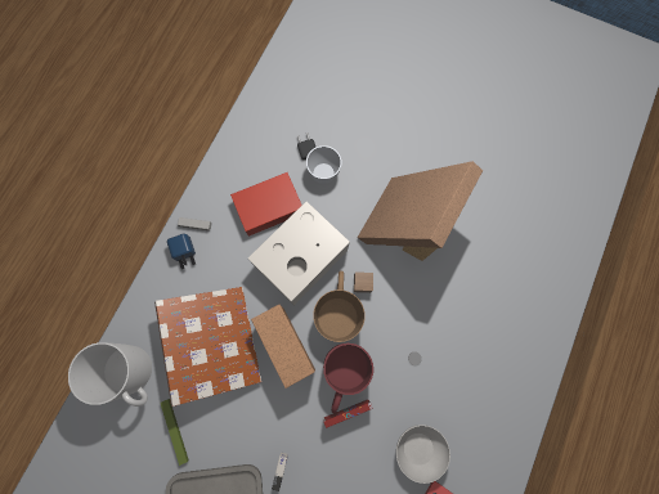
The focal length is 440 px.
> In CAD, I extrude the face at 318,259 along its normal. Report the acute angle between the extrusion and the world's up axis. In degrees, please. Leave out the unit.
1
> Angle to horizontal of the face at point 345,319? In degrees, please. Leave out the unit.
0
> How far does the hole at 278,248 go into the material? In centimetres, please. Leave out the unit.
0.6
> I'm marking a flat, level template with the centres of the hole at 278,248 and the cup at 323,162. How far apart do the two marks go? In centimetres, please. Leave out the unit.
18.9
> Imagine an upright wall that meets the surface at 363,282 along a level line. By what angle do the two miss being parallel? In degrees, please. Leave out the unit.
90
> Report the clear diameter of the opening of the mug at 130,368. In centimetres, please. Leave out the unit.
9.0
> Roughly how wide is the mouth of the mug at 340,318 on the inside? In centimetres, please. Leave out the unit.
8.6
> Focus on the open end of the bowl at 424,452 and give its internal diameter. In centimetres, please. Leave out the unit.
8.9
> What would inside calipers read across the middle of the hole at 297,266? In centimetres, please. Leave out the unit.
3.5
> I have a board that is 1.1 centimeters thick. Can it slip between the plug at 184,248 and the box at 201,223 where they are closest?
yes
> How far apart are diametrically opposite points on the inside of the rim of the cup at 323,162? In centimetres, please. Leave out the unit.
6.3
